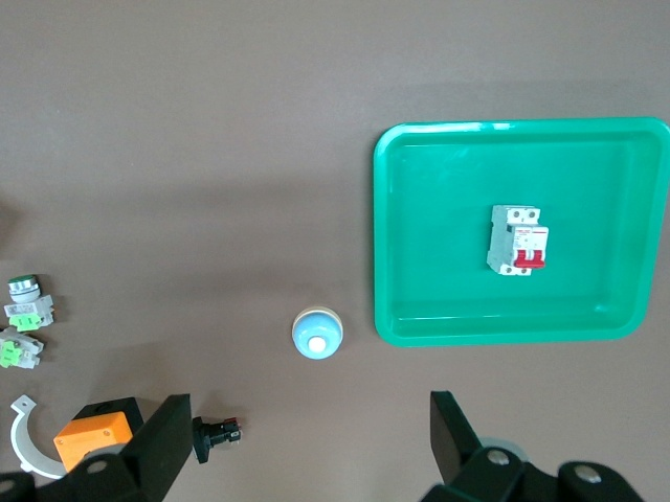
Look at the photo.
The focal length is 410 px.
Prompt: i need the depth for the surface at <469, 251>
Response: 497 millimeters

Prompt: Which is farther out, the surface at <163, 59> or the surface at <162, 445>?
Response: the surface at <163, 59>

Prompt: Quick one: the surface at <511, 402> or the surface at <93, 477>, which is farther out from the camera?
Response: the surface at <511, 402>

